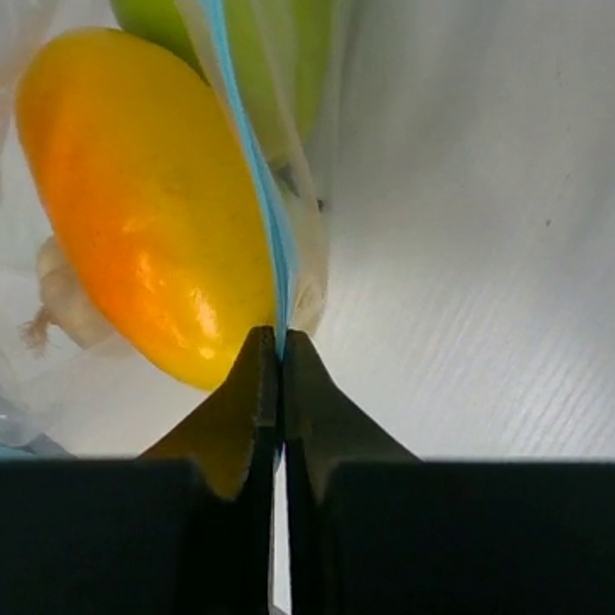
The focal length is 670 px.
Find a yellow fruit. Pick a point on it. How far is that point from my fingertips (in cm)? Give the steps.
Where the fingertips would meet: pixel (280, 346), depth: about 14.9 cm
Yellow fruit: pixel (129, 141), depth: about 16.8 cm
Ahead = object depth - fingertip depth = 16.8 - 14.9 = 1.9 cm
Right of the fingertips: about -3.8 cm
Down from the fingertips: about -4.9 cm
Straight-line distance = sqrt(ahead^2 + right^2 + down^2) = sqrt(1.9^2 + (-3.8)^2 + (-4.9)^2) = 6.5 cm
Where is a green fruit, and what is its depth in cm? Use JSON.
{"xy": [278, 24], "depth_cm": 20.8}
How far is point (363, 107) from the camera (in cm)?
24.8
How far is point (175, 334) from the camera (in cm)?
16.6
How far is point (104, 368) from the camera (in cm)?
33.0
